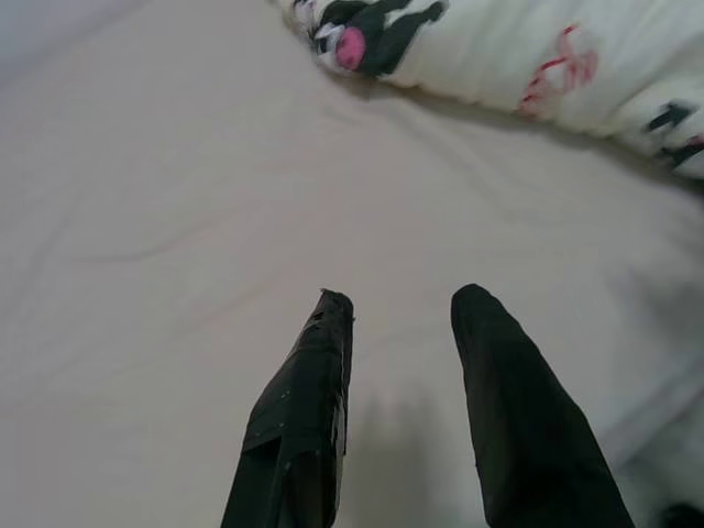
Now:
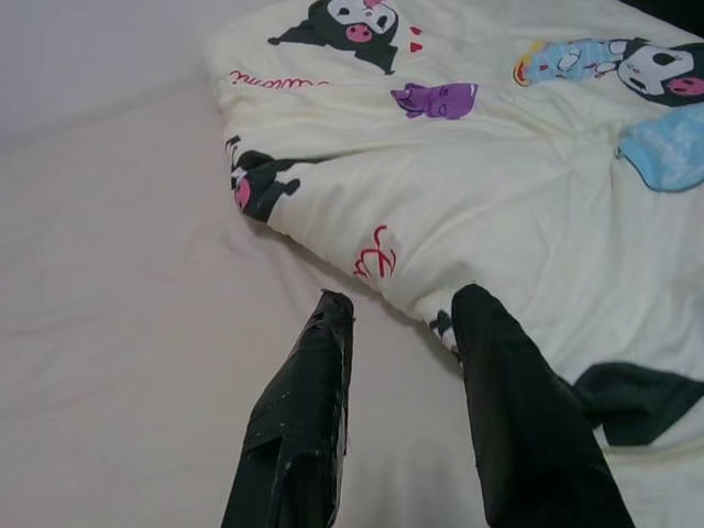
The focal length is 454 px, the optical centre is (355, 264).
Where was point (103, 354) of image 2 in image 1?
[247, 256]
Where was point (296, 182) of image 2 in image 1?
[437, 6]
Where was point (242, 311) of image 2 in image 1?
[389, 177]
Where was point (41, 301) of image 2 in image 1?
[140, 223]
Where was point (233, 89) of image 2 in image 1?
out of view
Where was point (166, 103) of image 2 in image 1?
out of view
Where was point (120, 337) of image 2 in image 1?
[257, 234]
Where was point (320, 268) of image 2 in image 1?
[460, 115]
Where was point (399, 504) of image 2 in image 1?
[659, 316]
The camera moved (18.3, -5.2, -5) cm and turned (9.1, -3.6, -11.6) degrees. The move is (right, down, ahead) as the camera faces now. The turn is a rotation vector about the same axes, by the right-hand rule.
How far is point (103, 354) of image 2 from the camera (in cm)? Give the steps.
Match in image 1: (247, 256)
Lens distortion: small
Without the rotation = (247, 256) rotated by (-9.1, 3.6, 11.6) degrees = (273, 309)
Disparity in x = 273 - 103 = 170 px
Pixels from centre = 273 - 355 = -82 px
Depth = (focal length · move right - pixels from centre · move ahead) / disparity = (454 · 18.3 - (-82) · (-5)) / 170 = (8308.2 - 410) / 170 = 7898.2 / 170 = 46.5 cm
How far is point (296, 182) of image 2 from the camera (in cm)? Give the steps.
Match in image 1: (437, 6)
Lens distortion: small
Without the rotation = (437, 6) rotated by (-9.1, 3.6, 11.6) degrees = (501, 113)
Disparity in x = 501 - 296 = 205 px
Pixels from centre = 501 - 355 = 146 px
Depth = (focal length · move right - pixels from centre · move ahead) / disparity = (454 · 18.3 - 146 · (-5)) / 205 = (8308.2 - (-730)) / 205 = 9038.2 / 205 = 44.1 cm
